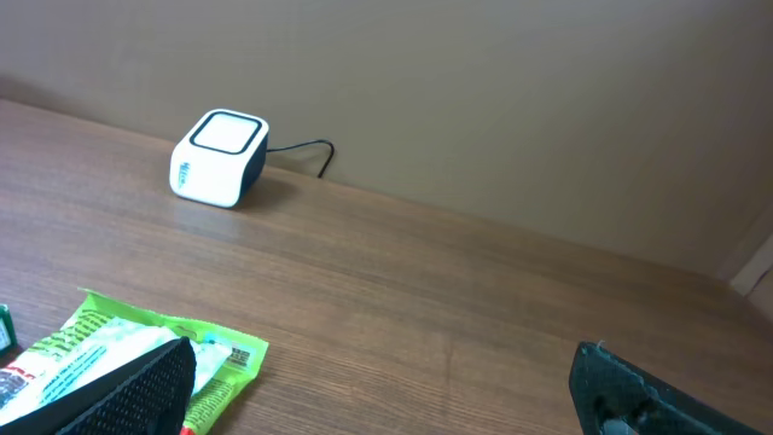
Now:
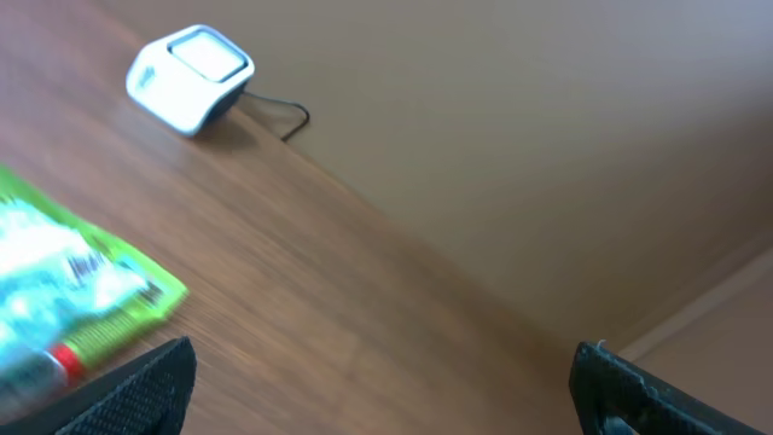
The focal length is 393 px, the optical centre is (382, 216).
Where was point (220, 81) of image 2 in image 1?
[243, 150]
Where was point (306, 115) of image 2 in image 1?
[330, 146]
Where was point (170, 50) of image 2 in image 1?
[193, 141]
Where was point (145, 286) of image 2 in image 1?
[232, 353]
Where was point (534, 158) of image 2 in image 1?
[564, 93]
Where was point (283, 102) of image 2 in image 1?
[305, 143]
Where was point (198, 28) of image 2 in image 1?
[211, 113]
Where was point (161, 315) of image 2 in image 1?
[254, 374]
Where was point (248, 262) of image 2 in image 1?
[319, 300]
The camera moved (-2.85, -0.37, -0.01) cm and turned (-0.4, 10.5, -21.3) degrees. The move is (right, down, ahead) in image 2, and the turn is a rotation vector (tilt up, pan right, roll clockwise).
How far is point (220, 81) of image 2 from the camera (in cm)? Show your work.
In image 1: (243, 150)
Lens distortion: small
Without the rotation = (243, 150) rotated by (0.4, -10.5, 21.3) degrees = (195, 78)
Parallax in x = 195 - 220 = -25 px
Pixels from centre = 195 - 382 = -187 px
Depth = (focal length * move right - pixels from centre * move ahead) / parallax = (393 * (-2.85) - (-187) * (-0.01)) / (-25) = (-1120.05 - 1.87) / (-25) = -1121.92 / (-25) = 44.9 cm
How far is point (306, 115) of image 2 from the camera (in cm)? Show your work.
In image 1: (330, 146)
Lens distortion: small
Without the rotation = (330, 146) rotated by (0.4, -10.5, 21.3) degrees = (287, 112)
Parallax in x = 287 - 306 = -19 px
Pixels from centre = 287 - 382 = -95 px
Depth = (focal length * move right - pixels from centre * move ahead) / parallax = (393 * (-2.85) - (-95) * (-0.01)) / (-19) = (-1120.05 - 0.95) / (-19) = -1121 / (-19) = 59.0 cm
